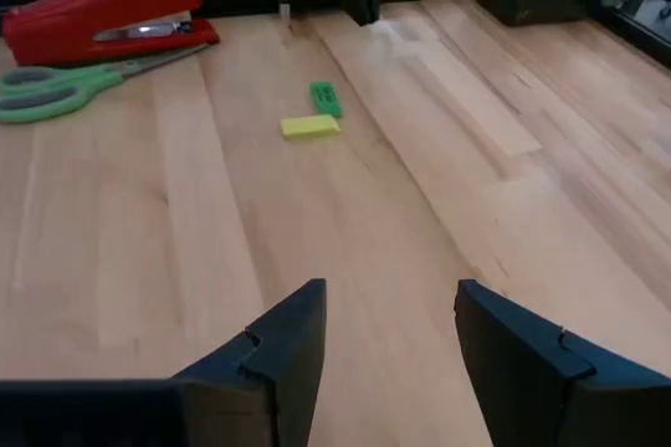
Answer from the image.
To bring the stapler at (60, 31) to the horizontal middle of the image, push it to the right.
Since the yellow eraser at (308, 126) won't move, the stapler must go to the right in the image to meet it.
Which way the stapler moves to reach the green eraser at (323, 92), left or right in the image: right.
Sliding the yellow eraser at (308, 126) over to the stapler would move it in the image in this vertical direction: up.
